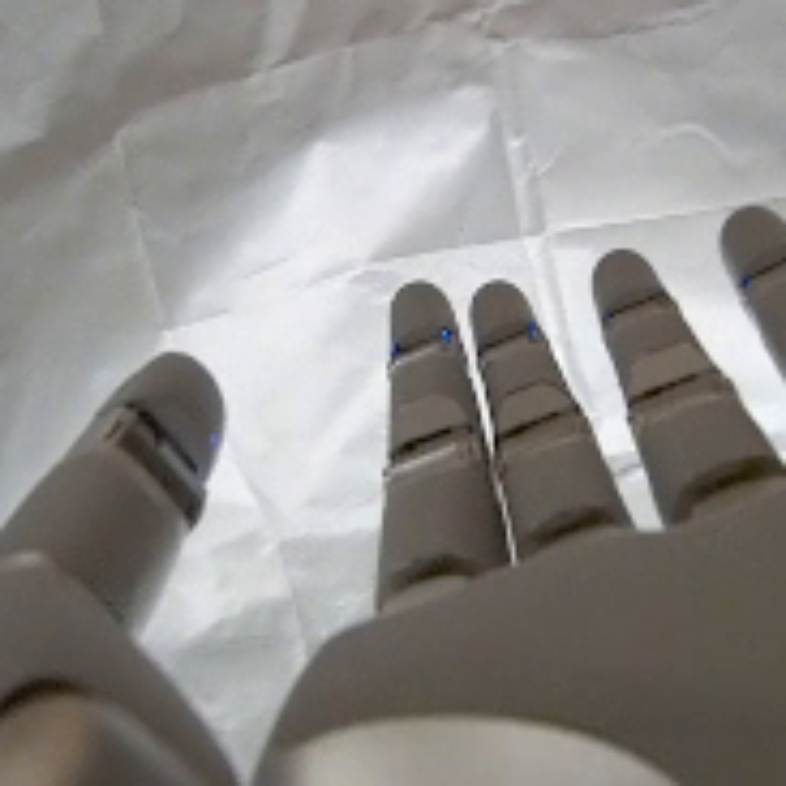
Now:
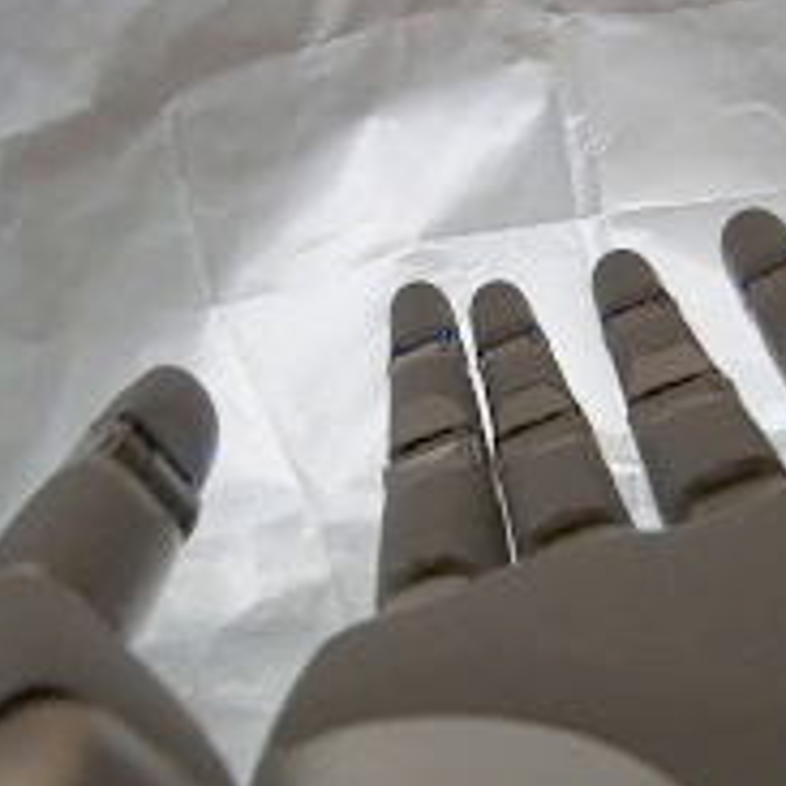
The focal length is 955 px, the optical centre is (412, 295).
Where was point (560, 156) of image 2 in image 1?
[503, 178]
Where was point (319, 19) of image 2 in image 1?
[267, 46]
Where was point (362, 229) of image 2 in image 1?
[312, 251]
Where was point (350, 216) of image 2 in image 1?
[300, 239]
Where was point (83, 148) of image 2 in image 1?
[35, 175]
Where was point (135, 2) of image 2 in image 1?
[85, 30]
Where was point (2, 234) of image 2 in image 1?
out of view
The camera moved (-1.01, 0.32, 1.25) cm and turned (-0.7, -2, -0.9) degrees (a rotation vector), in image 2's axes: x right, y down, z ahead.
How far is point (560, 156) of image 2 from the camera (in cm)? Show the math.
In image 1: (503, 178)
Lens distortion: small, but non-square pixels can throw off triangulation
Estimated depth: about 53.6 cm
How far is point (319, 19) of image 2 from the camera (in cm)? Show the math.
In image 1: (267, 46)
Lens distortion: small, but non-square pixels can throw off triangulation
Estimated depth: about 54.3 cm
